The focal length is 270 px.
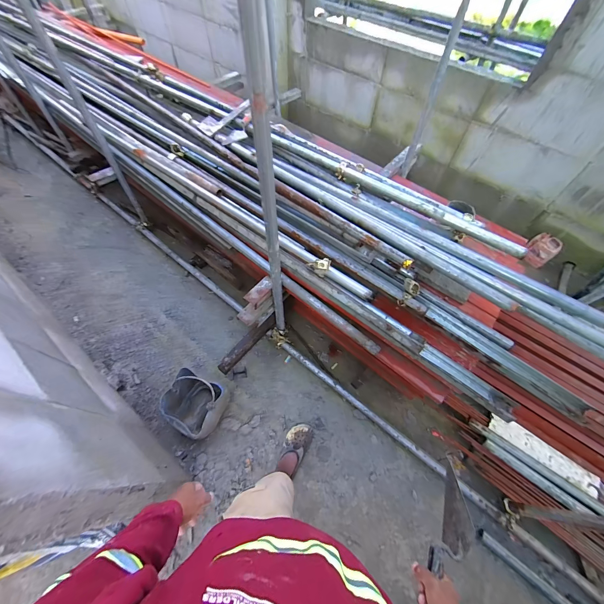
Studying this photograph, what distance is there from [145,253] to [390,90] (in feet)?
7.13

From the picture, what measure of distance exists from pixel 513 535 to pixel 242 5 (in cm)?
204.0

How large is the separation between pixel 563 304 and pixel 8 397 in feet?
5.55

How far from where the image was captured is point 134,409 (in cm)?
146.6

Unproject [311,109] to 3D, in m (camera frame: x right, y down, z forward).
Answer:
(0.090, -1.680, 2.380)

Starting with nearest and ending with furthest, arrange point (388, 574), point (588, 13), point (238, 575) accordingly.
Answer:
point (238, 575) → point (388, 574) → point (588, 13)

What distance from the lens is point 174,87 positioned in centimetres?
176.9

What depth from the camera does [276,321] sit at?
1.57m

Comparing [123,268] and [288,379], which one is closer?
[288,379]

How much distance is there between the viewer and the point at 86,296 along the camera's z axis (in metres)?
1.82

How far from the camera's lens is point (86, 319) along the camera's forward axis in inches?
67.97

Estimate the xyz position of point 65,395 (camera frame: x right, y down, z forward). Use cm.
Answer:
(-79.4, 31.6, 94.2)

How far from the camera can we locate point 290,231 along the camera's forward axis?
1310 millimetres

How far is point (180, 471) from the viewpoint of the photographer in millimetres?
1255

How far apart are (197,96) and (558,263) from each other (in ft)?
8.94

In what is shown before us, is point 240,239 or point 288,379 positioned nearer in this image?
point 240,239

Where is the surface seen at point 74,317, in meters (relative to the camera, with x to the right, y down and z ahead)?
(-1.403, 0.095, 1.726)

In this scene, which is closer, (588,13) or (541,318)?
(541,318)

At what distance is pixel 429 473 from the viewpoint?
133.3 centimetres

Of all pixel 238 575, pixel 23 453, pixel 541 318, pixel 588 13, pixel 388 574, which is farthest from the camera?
pixel 588 13

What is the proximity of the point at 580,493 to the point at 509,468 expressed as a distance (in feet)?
0.97

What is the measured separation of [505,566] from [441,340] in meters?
1.01

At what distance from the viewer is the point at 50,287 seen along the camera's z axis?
181.4cm
